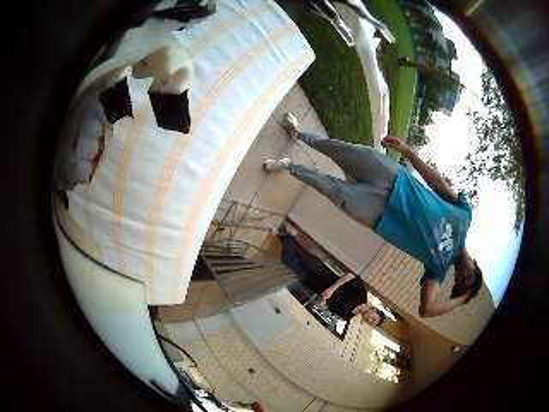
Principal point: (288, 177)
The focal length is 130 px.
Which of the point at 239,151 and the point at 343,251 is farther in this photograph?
the point at 343,251

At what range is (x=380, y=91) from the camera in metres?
2.015

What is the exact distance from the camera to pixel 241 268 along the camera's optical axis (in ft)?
1.552

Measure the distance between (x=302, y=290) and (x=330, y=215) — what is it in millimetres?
4297

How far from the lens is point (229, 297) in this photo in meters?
0.283

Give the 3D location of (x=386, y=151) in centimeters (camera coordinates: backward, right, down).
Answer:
(-376.0, 360.9, -134.0)

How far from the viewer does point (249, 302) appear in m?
2.567

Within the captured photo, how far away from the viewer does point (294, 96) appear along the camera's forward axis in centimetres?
99.8

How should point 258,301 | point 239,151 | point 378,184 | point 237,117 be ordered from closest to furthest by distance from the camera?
point 237,117 < point 239,151 < point 378,184 < point 258,301

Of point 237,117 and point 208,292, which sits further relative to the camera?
point 208,292

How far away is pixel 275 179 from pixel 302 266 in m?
0.948

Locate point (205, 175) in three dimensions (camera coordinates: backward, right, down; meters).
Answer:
(-0.173, -0.120, -0.020)

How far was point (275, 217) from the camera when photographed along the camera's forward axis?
158.1cm

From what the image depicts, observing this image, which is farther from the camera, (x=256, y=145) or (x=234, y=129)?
(x=256, y=145)

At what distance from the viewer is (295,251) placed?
133.1 cm

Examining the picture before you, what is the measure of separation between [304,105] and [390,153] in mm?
4359

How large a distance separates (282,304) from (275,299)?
0.830ft

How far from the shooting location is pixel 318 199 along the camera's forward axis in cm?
156.5

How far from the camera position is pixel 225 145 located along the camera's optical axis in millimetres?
174

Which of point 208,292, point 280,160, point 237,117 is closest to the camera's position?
point 237,117

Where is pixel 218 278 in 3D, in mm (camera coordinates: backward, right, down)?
(-341, -221, 295)

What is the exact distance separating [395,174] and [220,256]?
109.3cm

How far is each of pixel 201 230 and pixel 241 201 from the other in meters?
0.972
